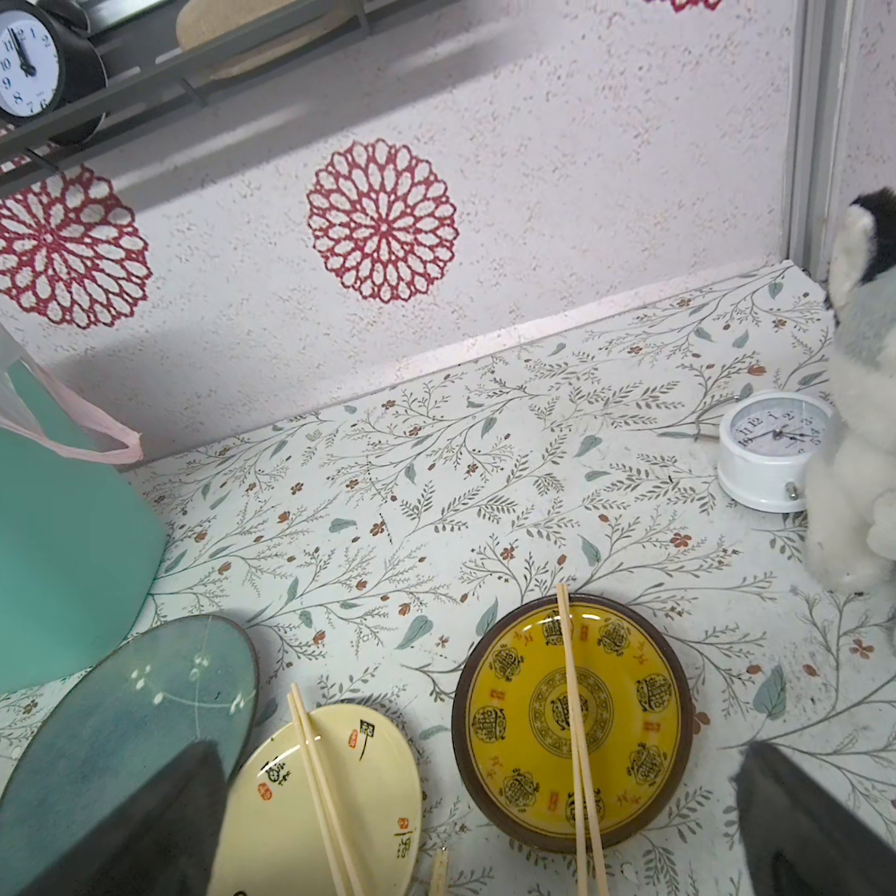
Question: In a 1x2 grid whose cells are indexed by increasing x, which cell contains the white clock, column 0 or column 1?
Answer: column 1

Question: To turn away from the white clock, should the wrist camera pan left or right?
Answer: left

